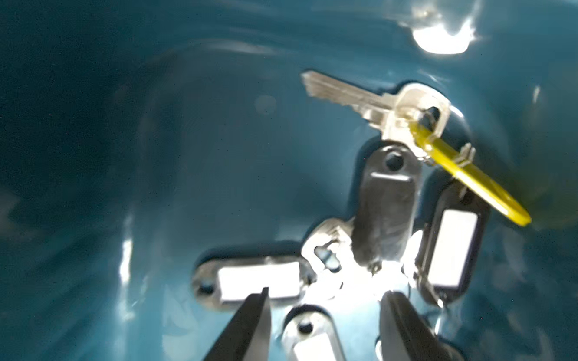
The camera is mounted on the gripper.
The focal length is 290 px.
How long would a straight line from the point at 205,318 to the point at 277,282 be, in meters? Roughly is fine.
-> 0.03 m
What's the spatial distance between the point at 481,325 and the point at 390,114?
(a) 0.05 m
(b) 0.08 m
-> b
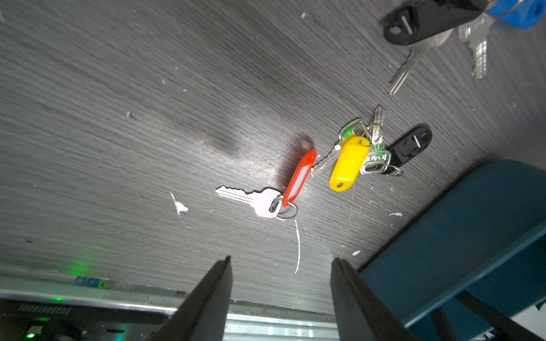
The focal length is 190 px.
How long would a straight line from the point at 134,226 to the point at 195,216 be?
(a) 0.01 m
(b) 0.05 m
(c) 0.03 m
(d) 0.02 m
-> b
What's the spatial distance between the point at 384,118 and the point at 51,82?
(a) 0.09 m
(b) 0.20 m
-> b
